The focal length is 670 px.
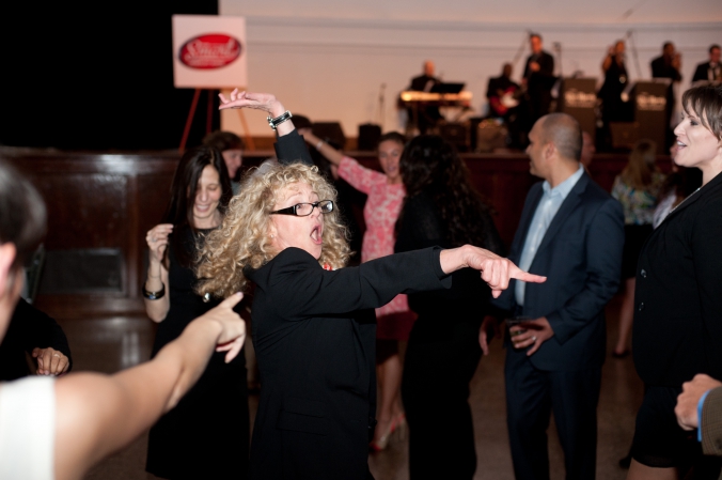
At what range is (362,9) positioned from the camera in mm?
11945

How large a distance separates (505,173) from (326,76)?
530cm

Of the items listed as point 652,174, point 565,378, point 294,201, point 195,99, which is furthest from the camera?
point 195,99

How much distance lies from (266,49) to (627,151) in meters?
6.22

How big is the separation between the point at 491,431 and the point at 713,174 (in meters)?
2.44

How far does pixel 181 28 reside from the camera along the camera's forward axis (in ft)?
25.1

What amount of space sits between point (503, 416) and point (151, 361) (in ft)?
11.3

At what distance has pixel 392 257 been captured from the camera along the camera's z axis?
169cm

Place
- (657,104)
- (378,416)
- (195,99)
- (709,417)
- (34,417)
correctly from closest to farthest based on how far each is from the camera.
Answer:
(34,417)
(709,417)
(378,416)
(195,99)
(657,104)

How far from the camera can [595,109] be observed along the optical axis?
33.2ft

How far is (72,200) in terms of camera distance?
6.84 meters

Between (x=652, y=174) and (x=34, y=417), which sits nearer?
(x=34, y=417)

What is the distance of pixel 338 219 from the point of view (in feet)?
7.43

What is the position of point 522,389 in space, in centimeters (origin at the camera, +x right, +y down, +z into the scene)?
(71, 66, 296)

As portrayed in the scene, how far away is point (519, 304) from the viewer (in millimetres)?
3070

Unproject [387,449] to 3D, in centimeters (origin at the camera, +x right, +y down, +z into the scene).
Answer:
(15, 121, 391)

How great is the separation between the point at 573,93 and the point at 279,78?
16.4 ft

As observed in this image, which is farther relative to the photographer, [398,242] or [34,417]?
[398,242]

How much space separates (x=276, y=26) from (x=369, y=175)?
26.4ft

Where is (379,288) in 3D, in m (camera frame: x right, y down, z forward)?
(0.05, 0.12, 1.66)

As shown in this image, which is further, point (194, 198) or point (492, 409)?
point (492, 409)

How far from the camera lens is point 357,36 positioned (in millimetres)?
11984

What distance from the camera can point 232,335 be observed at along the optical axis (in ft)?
4.86
